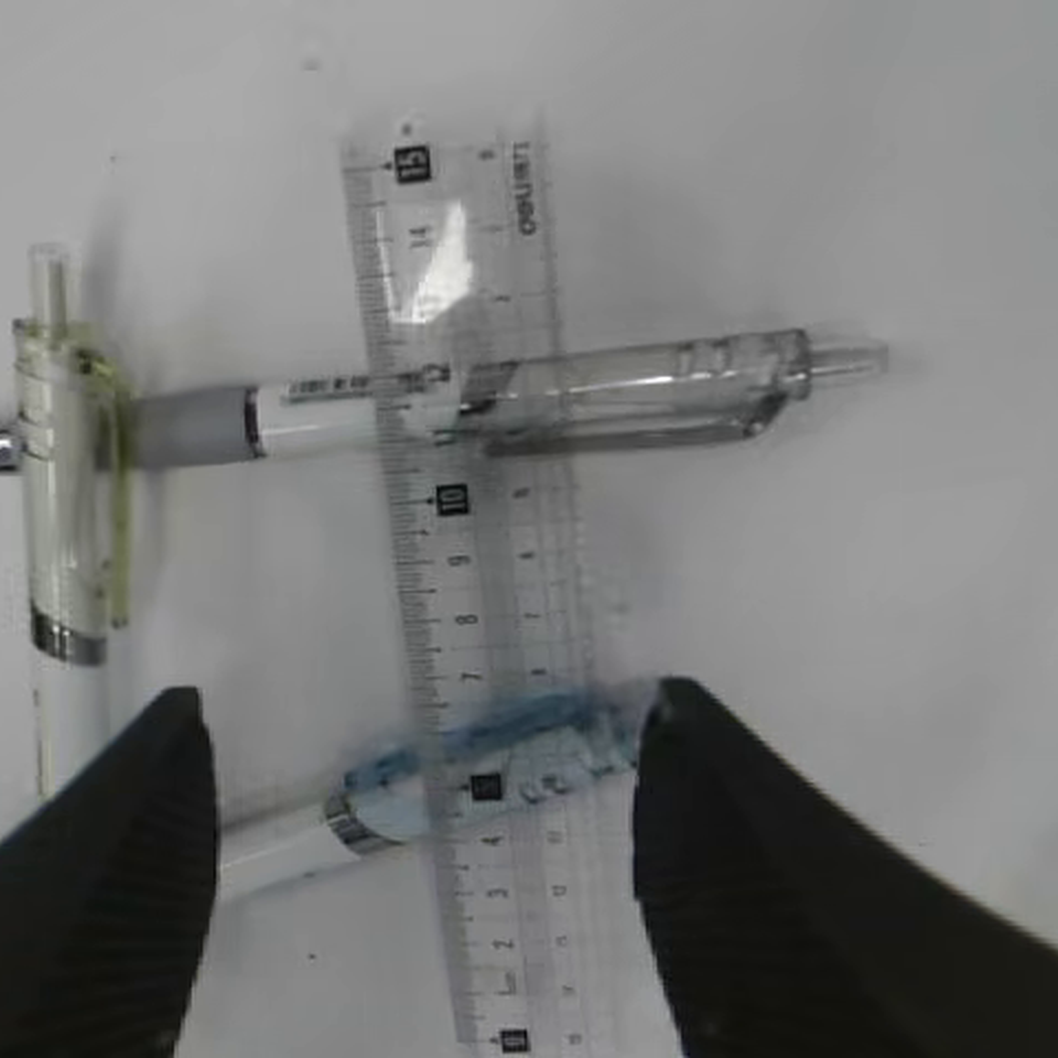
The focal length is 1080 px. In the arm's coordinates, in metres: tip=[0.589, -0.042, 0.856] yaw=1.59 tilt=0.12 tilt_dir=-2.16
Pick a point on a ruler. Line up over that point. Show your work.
Ruler: at (448, 214)
Spot straight below the gripper: (447, 516)
Offset right in the picture ≈ -0.001 m
Offset up in the picture ≈ 0.047 m
Picture right, in the arm's axes = (cos(yaw), sin(yaw)) = (cos(1.59), sin(1.59)) = (-0.019, 1.000)
Picture up, in the arm's axes = (-sin(yaw), cos(yaw)) = (-1.000, -0.019)
Move = offset right * picture right + offset up * picture up = -0.001 * (-0.019, 1.000) + 0.047 * (-1.000, -0.019) = (-0.047, -0.002) m
Goal = tip + move = (0.589, -0.042) + (-0.047, -0.002) = (0.542, -0.044) m
Distance to move = sqrt((-0.047)^2 + (-0.002)^2) = 0.047 m
Already lined up (within 0.02 m)? 0.047 >= 0.02, so no
